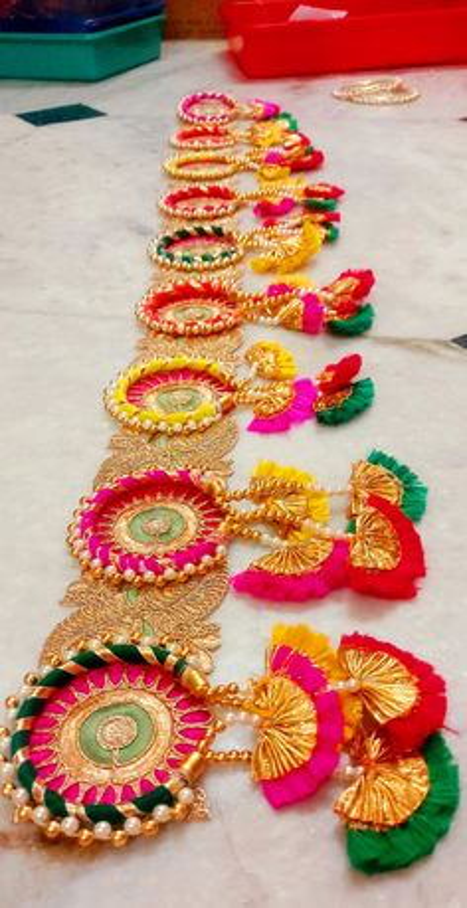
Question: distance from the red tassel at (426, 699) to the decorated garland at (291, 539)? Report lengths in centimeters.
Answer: around 12.0 cm

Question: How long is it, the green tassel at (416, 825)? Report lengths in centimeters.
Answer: around 4.7 cm

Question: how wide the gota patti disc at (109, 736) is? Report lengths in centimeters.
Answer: around 7.7 cm

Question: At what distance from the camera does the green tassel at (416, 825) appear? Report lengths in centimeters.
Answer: around 45.8 cm

